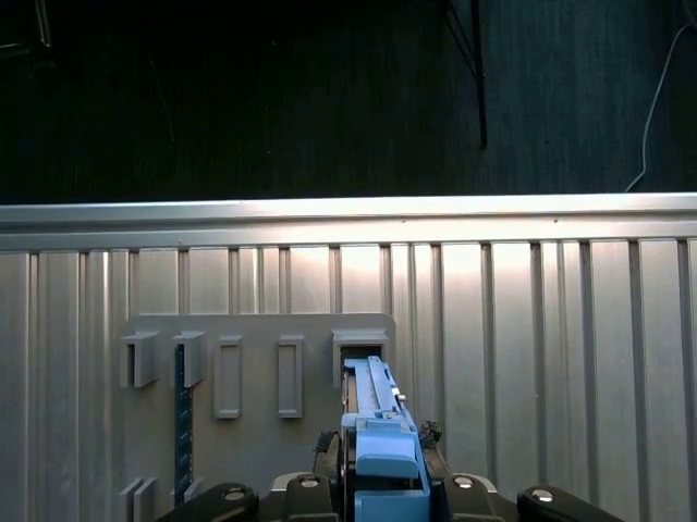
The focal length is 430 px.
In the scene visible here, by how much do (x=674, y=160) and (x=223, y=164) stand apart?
1.199m

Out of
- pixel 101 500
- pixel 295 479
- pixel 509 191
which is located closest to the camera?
pixel 295 479

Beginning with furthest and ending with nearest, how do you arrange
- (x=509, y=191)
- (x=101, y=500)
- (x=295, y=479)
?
(x=509, y=191) → (x=101, y=500) → (x=295, y=479)

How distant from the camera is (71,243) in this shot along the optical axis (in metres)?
0.334

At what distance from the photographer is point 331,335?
325mm

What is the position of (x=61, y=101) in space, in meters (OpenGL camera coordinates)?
(-0.775, 0.444, -1.150)

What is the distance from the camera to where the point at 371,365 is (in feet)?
0.767

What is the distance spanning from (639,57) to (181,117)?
1.240m

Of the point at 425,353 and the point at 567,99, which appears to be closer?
the point at 425,353

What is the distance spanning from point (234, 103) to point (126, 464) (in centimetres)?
101.2

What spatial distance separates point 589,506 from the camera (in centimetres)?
10.0

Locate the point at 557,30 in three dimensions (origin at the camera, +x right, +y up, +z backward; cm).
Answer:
(55.9, 63.0, -114.2)

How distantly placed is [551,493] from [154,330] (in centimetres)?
29.6

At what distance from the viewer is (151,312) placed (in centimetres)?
33.3

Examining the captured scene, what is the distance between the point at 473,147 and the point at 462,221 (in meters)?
0.869

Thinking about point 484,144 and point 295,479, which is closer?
point 295,479

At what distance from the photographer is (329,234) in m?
0.337

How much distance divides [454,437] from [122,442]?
258 mm

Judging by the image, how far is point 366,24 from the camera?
3.751ft

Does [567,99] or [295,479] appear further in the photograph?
[567,99]

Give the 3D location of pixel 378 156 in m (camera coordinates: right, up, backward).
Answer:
(0.078, 0.288, -1.129)

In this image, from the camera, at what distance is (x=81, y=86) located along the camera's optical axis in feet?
3.779

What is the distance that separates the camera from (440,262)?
0.340m
